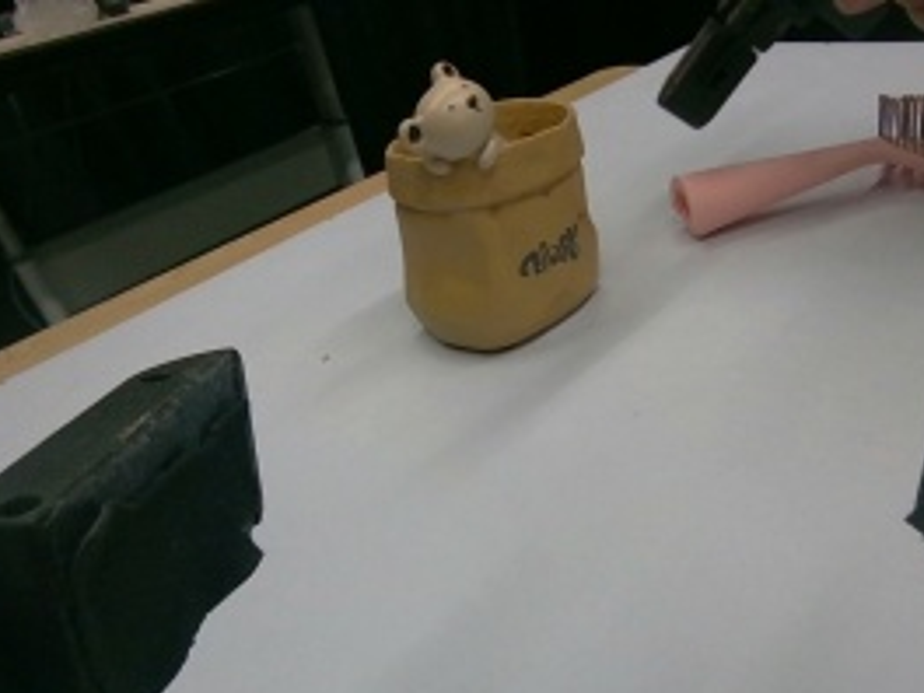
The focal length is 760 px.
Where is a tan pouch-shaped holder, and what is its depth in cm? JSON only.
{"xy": [495, 222], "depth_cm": 27.9}
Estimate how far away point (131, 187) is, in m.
1.61
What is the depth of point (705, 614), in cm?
19.2
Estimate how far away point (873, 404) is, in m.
0.25
